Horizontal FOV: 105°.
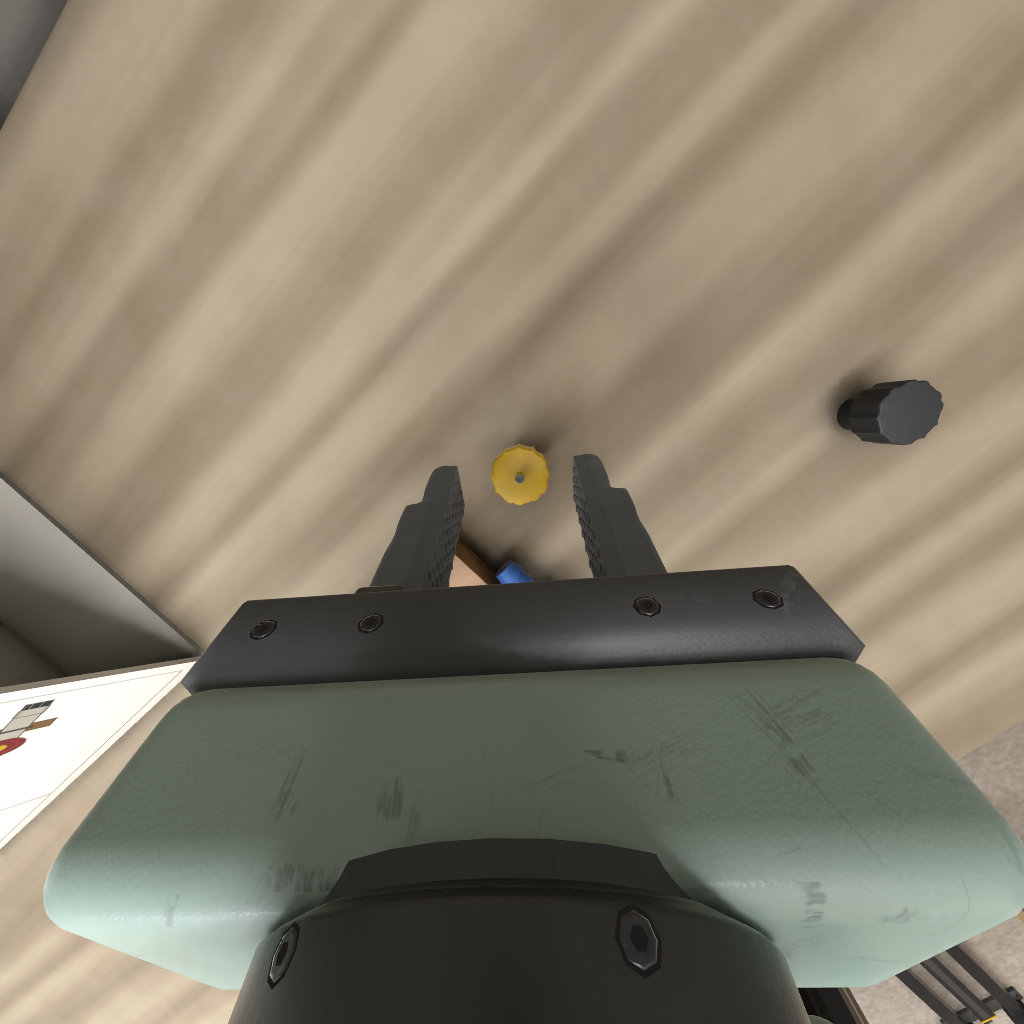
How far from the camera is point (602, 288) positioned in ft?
0.635

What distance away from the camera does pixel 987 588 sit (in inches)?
8.72

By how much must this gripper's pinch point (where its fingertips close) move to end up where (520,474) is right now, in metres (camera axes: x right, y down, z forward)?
(0.001, -0.003, -0.001)

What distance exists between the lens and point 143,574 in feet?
0.788

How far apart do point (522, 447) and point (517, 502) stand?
24mm

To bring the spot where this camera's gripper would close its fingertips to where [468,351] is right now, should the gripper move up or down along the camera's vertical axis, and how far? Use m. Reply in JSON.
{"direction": "up", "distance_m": 0.070}

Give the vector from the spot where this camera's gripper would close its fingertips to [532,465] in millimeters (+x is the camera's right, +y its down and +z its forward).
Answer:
(7, -7, 6)

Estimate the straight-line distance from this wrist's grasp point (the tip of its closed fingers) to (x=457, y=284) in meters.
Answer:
0.110

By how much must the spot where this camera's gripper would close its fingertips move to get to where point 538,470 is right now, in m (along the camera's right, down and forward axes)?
(0.009, -0.005, 0.006)

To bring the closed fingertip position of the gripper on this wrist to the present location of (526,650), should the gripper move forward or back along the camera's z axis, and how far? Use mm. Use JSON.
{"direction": "back", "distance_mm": 99}

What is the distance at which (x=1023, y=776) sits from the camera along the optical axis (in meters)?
1.220

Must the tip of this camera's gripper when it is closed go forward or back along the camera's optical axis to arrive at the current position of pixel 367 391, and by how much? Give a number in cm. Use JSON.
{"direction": "forward", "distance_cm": 4.6}

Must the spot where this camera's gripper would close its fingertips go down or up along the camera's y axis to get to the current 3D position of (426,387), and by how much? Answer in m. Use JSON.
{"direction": "up", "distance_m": 0.053}

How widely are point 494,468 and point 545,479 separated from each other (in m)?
0.023

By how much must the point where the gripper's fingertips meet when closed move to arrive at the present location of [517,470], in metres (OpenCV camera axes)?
(0.000, -0.005, 0.007)

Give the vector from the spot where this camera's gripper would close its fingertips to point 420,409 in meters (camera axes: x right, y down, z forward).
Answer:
(-0.051, -0.042, 0.047)

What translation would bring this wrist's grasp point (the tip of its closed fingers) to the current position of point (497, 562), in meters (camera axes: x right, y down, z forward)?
(-0.011, 0.042, 0.066)

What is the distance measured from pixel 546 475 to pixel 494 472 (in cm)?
2.3

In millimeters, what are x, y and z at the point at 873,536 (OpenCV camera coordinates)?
(200, 14, 217)

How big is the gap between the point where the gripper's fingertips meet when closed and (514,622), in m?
0.099
